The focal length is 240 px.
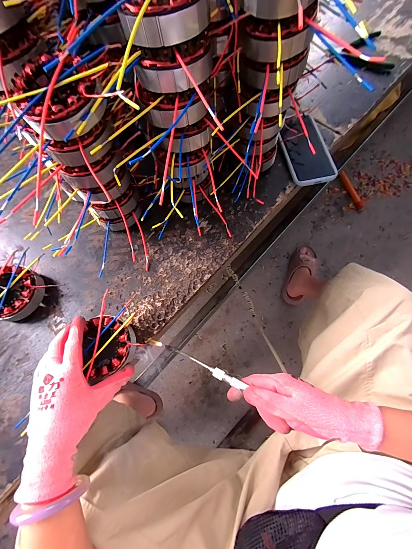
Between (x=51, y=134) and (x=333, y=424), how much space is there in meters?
0.431

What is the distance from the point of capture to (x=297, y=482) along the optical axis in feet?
1.157

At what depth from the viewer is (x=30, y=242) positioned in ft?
1.454

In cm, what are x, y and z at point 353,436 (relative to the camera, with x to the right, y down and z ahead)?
(15.8, 17.3, 25.2)

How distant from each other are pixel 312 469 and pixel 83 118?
0.556 m

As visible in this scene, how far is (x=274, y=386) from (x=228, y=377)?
60 millimetres

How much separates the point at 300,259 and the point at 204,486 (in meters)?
0.745

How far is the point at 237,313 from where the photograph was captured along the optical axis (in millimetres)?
923

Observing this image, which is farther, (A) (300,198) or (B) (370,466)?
(A) (300,198)

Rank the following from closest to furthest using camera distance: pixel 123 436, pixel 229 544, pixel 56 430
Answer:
pixel 56 430 → pixel 229 544 → pixel 123 436

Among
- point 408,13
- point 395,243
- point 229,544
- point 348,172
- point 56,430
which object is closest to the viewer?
point 56,430

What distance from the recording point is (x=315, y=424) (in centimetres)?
25.4

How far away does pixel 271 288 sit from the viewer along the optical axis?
94.2 cm

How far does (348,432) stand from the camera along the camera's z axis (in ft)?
0.824

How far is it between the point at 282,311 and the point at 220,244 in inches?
23.54

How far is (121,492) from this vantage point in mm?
314

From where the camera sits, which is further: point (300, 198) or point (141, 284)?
point (300, 198)

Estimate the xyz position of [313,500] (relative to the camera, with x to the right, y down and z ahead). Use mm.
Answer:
(141, 297, 310)

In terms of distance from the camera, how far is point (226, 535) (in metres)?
0.319

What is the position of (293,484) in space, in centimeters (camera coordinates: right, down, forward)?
(13.0, 31.5, 35.3)

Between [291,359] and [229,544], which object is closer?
[229,544]

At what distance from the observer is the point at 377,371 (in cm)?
42.5

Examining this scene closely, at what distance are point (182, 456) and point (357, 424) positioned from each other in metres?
0.323
